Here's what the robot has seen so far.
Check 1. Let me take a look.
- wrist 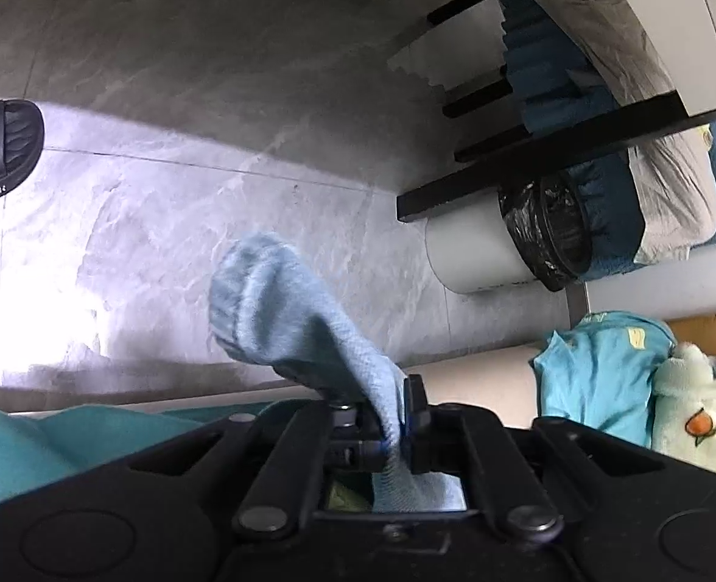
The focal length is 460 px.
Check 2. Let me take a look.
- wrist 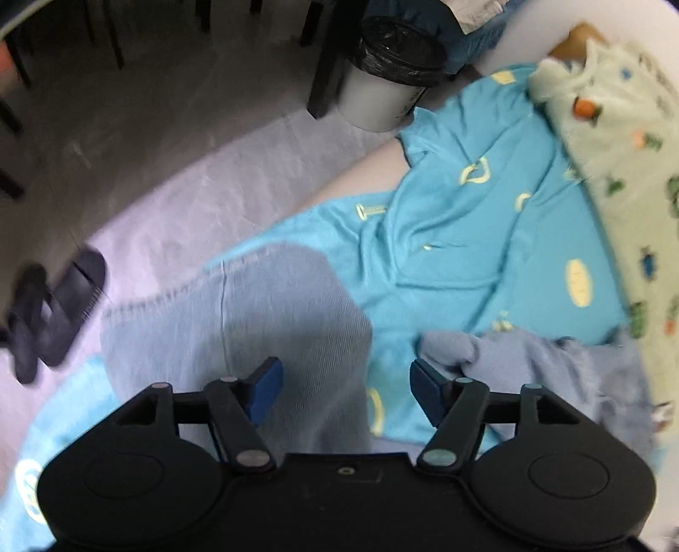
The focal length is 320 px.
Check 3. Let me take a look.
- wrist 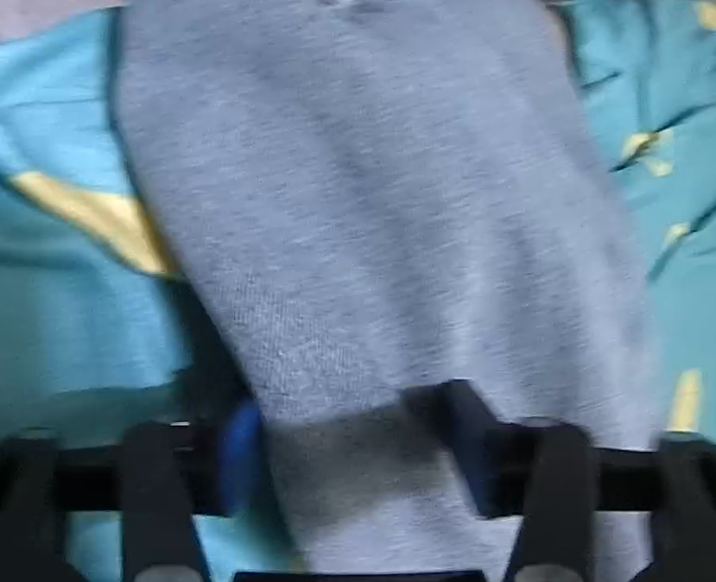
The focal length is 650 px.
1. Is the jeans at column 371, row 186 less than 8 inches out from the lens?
Yes.
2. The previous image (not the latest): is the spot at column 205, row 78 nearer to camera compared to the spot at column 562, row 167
No.
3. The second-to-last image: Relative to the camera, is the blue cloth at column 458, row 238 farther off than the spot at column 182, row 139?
No.
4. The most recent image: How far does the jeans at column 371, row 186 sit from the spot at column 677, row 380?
That's roughly 16.3 inches.
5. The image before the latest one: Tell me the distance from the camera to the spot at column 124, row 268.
The depth is 22.2 inches.
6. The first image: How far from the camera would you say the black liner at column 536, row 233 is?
Around 27.9 inches.
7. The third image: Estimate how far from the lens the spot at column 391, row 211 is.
The depth is 5.8 inches.
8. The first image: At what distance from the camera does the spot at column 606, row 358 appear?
Its depth is about 21.4 inches.
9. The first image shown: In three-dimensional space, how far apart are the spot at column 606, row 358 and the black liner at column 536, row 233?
Straight line: 9.9 inches.
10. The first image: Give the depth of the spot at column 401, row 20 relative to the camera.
Around 38.6 inches.
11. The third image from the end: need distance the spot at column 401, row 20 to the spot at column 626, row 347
Around 35.5 inches.
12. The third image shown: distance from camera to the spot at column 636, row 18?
About 17.8 inches from the camera.
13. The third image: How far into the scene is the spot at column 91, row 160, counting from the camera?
The camera is 6.1 inches from the spot at column 91, row 160.
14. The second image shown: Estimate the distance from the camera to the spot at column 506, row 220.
Somewhere near 13.8 inches.
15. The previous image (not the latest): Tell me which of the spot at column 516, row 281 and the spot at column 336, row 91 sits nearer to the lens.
the spot at column 516, row 281
